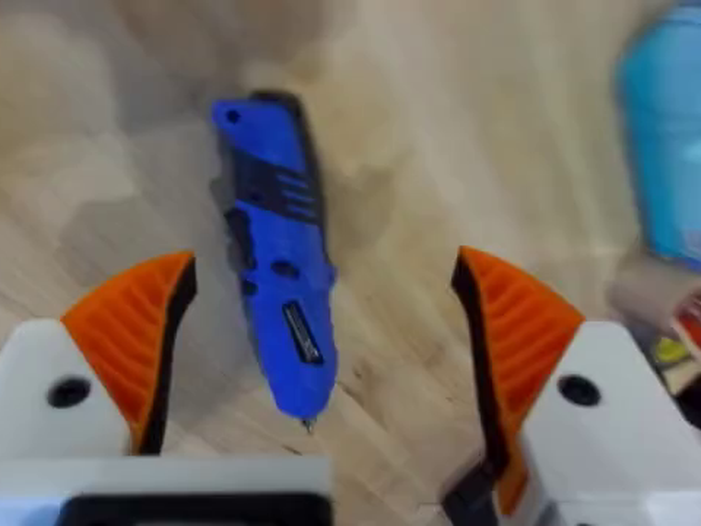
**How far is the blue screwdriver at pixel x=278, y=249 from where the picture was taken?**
28.0 centimeters

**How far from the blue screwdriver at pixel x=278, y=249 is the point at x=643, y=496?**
20.4 centimeters

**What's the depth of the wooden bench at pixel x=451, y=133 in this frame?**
34.4 centimeters

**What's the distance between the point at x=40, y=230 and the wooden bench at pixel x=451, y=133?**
24.5 centimeters

